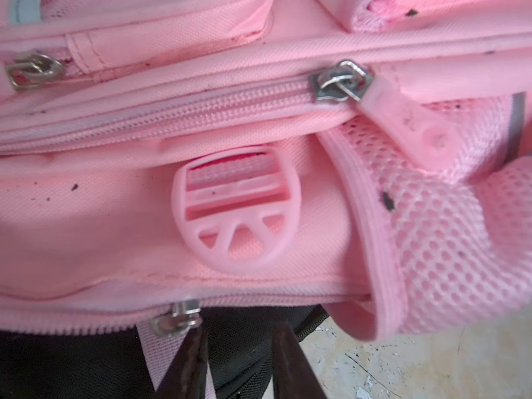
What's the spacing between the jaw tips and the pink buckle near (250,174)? 5.5 cm
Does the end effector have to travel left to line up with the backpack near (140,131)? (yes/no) yes
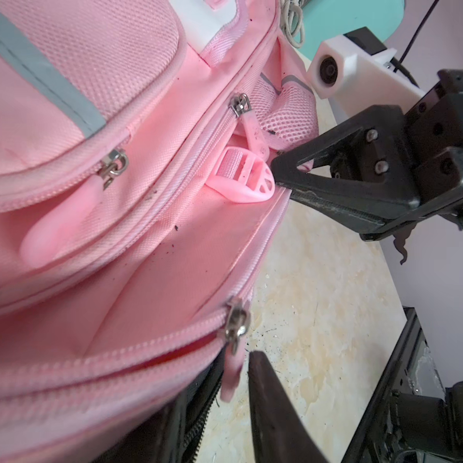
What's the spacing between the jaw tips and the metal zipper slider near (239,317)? 2.5 cm
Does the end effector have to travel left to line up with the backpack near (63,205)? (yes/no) yes
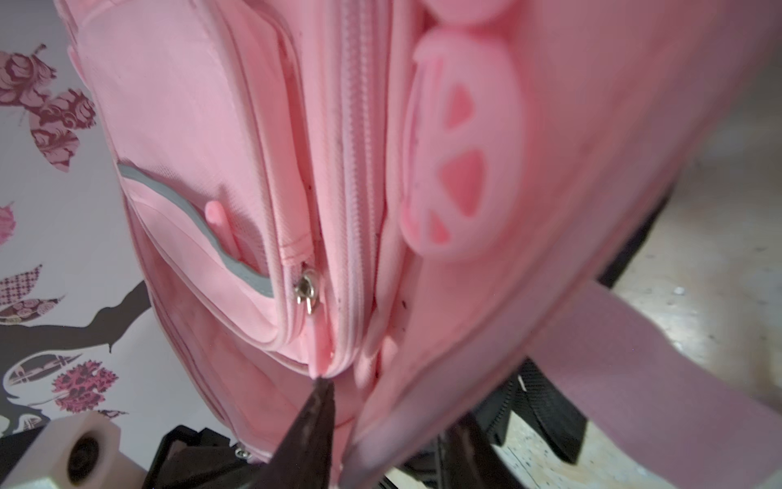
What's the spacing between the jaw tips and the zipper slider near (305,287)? 5.2 cm
